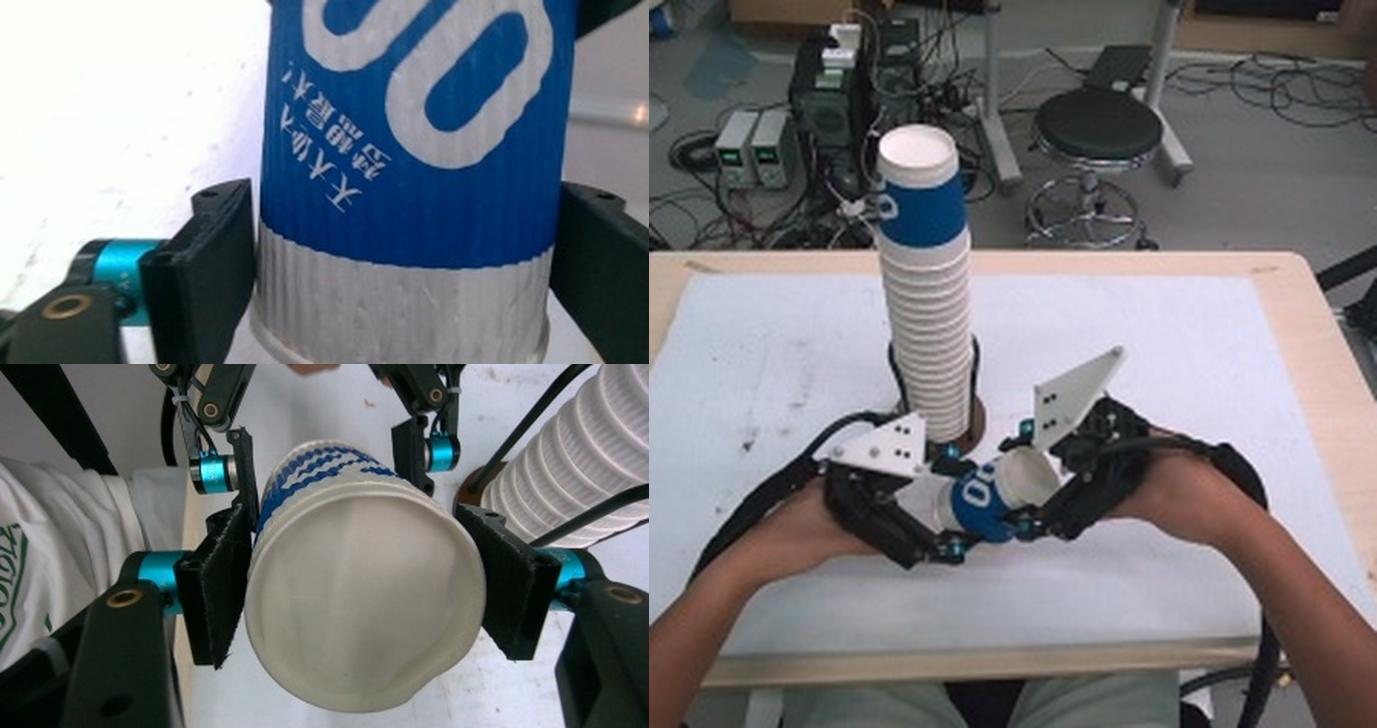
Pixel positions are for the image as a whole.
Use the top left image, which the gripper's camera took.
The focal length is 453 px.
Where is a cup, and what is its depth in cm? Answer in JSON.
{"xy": [408, 175], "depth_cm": 7.2}
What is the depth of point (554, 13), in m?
0.069
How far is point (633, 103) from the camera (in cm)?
116.0
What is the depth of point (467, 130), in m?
0.070
